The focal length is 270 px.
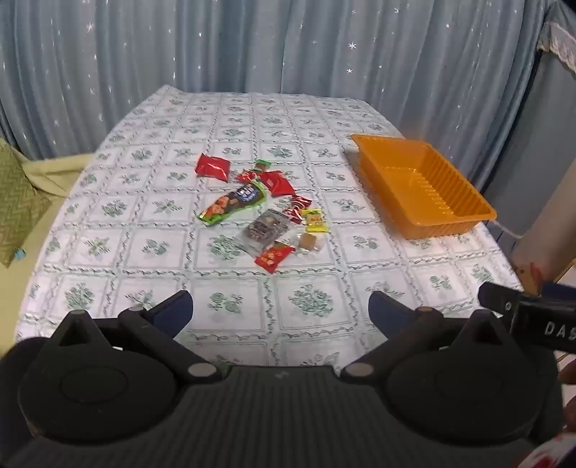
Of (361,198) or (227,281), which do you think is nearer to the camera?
(227,281)

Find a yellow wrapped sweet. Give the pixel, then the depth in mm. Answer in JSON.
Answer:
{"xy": [314, 221], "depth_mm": 402}

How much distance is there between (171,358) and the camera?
0.065 meters

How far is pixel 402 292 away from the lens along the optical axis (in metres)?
0.329

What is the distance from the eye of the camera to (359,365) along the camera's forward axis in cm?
6.2

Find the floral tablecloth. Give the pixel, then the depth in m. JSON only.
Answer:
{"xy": [144, 252], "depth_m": 0.340}

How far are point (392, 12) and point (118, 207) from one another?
111.6 centimetres

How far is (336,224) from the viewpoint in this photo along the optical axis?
413 mm

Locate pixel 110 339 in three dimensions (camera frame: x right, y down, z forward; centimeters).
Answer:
(-6.6, 4.3, 8.2)

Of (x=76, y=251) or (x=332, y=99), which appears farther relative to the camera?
(x=332, y=99)

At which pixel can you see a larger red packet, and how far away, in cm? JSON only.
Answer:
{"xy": [213, 167], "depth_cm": 46.2}

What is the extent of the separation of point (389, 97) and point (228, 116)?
0.740 metres

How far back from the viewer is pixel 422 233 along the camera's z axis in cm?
38.5

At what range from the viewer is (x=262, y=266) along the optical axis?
34.3 centimetres

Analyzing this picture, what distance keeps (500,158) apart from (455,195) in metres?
1.069

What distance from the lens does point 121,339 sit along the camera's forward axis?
82 mm

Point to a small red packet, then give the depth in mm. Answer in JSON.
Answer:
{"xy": [274, 256], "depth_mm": 343}

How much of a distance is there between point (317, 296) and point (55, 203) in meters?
1.112

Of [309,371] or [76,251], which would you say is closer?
[309,371]

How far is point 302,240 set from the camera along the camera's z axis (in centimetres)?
37.6

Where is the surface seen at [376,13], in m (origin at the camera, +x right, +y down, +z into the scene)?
(0.336, -0.756, 0.680)
